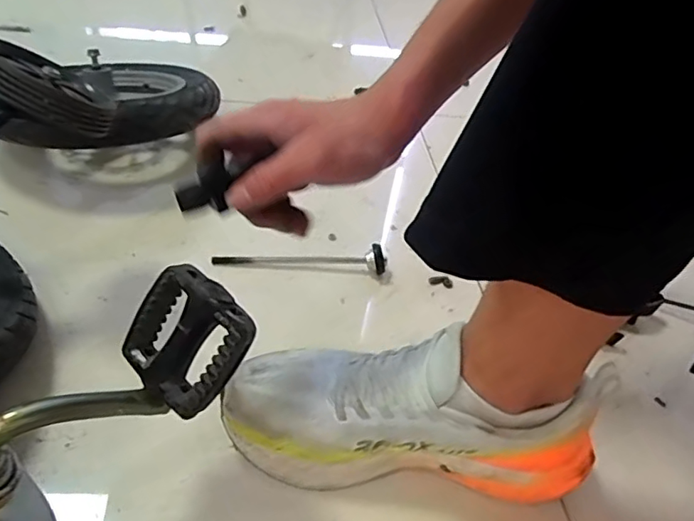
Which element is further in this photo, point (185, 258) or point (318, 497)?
point (185, 258)

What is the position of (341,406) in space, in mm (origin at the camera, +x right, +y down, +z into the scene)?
(-4, 102, 382)

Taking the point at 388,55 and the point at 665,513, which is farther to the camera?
the point at 388,55

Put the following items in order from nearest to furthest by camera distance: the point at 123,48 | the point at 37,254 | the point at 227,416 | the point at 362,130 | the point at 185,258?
the point at 362,130
the point at 227,416
the point at 37,254
the point at 185,258
the point at 123,48

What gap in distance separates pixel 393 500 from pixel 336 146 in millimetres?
267

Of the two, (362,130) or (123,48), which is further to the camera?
(123,48)

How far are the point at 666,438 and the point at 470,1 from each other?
409 mm

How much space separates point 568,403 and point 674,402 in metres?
0.210

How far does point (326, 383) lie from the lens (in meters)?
0.399

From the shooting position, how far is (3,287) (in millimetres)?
445

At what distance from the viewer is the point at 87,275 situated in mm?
529

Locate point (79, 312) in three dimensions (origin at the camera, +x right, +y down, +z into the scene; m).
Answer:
(-0.251, 0.049, 0.496)

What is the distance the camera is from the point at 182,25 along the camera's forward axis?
199.4cm

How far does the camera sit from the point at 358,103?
0.332 metres

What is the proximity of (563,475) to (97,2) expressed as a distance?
63.70 inches

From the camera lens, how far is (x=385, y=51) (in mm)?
2424

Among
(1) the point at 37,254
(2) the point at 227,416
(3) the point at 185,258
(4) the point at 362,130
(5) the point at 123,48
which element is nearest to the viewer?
(4) the point at 362,130

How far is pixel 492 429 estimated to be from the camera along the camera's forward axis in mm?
359

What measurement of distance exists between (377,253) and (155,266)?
235 millimetres

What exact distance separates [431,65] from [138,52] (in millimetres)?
2312

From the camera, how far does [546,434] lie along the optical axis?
0.374 m

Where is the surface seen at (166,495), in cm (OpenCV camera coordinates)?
(-13.3, 17.2, 39.1)

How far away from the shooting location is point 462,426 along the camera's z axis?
0.356 m
